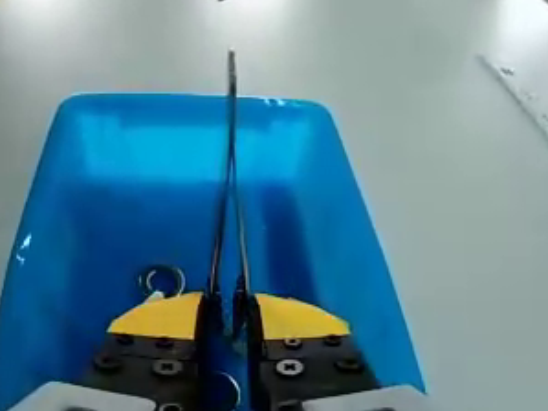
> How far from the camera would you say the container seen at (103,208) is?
about 177 mm
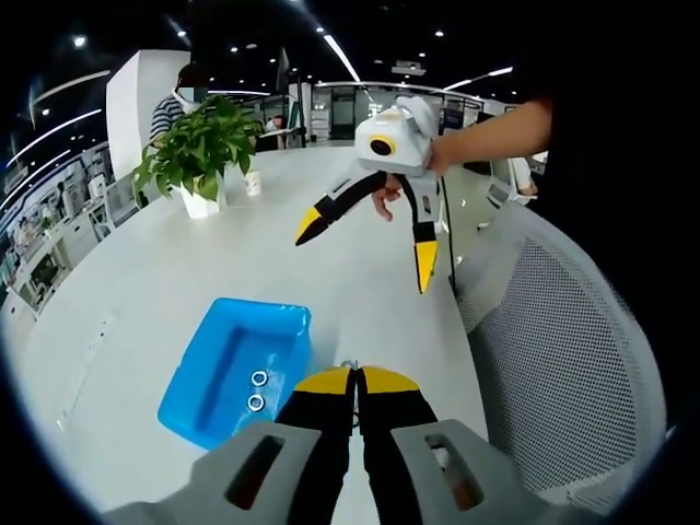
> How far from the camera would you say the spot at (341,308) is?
about 303 mm
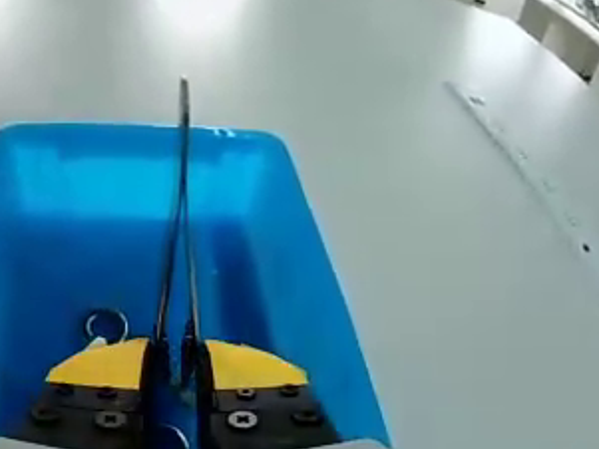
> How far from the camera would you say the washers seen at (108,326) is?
about 150 mm
